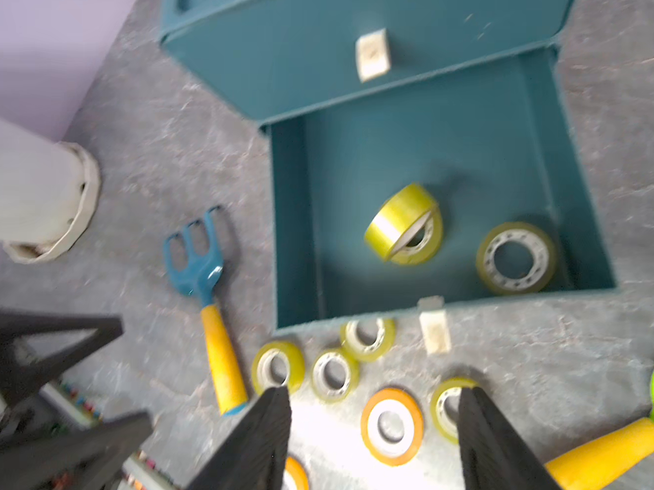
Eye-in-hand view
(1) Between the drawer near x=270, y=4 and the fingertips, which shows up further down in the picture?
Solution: the fingertips
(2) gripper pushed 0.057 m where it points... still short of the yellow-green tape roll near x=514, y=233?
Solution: yep
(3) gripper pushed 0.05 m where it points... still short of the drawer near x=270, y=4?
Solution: yep
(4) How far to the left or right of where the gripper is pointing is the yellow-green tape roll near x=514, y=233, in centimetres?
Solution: right: 9.3 cm
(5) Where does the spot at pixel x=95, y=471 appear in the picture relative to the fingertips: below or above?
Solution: below
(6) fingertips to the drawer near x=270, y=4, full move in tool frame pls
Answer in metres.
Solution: left: 0.043 m, up: 0.101 m, forward: 0.099 m
